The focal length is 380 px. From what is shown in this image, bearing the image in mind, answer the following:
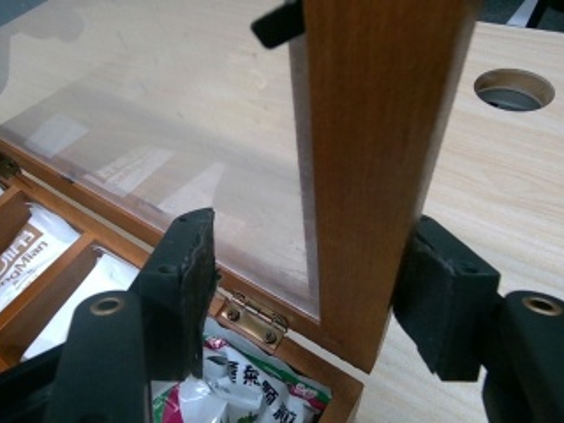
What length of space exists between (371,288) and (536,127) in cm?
23.1

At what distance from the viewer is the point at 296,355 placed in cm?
12.8

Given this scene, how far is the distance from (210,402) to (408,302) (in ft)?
0.258

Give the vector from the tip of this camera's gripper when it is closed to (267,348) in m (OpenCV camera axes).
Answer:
(-0.009, 0.040, 0.018)

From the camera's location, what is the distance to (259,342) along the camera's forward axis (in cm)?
13.2

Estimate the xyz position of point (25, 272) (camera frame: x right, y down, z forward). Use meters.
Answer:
(-0.125, 0.030, 0.181)

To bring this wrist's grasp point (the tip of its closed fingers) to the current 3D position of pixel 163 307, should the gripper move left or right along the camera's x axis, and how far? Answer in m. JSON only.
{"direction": "left", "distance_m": 0.026}

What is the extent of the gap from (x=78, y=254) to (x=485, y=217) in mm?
208

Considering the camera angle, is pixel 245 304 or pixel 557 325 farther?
pixel 245 304

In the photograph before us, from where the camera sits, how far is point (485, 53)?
306 millimetres

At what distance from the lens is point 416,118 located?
5.0cm

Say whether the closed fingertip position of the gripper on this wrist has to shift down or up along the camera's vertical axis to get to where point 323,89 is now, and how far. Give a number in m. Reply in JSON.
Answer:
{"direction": "up", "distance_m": 0.023}

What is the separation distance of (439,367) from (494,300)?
17mm

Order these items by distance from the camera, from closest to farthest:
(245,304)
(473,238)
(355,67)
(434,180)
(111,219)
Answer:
(355,67), (245,304), (111,219), (473,238), (434,180)

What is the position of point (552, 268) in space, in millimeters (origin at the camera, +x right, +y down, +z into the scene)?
(133, 28, 193)

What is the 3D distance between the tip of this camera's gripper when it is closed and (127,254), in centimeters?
8.5

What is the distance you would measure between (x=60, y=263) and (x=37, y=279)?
1.1 cm

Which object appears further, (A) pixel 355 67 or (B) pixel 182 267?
(B) pixel 182 267

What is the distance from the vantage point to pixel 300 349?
12.9cm

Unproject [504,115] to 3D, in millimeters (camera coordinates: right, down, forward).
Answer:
(149, -64, 261)

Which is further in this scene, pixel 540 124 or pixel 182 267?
pixel 540 124

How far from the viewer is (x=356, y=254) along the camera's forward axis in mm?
78

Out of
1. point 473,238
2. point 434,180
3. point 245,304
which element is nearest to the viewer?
point 245,304

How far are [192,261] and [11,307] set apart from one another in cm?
12.2

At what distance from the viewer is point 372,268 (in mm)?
79

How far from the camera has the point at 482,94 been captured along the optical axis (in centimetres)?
28.8

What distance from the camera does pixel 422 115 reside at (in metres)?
0.049
